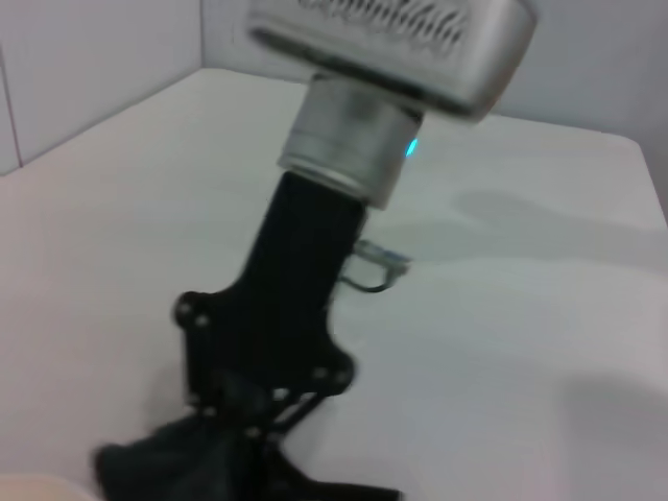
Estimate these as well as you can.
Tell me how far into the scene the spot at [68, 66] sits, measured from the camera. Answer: The depth is 63.7 cm.
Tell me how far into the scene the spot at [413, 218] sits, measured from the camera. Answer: The depth is 58.8 cm.
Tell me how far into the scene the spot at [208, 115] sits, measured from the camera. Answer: The depth is 75.9 cm.
